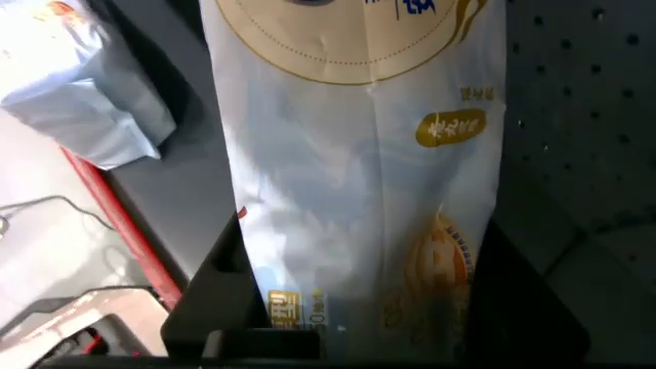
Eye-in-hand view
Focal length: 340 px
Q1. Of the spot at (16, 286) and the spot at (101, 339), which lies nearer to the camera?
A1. the spot at (101, 339)

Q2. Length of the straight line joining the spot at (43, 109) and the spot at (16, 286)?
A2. 1273 mm

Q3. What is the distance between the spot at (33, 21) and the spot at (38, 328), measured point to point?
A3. 968 mm

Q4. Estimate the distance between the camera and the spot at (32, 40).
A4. 198 mm

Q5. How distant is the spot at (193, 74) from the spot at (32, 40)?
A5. 133 mm

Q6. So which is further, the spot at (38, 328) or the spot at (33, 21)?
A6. the spot at (38, 328)

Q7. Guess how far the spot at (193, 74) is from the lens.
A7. 321 mm

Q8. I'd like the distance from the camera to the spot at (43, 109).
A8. 212 mm

